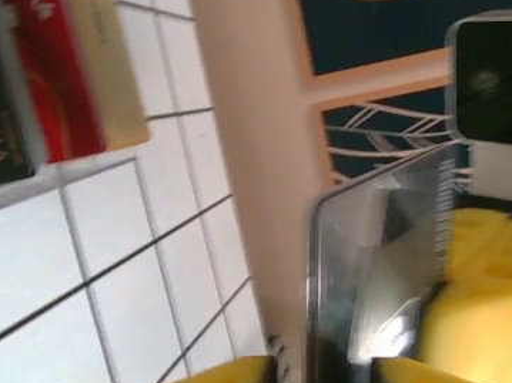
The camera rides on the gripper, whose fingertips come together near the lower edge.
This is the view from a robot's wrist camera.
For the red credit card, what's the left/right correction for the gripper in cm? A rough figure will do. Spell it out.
Thirteen centimetres left
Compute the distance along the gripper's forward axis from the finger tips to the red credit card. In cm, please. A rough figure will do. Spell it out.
Twenty-one centimetres
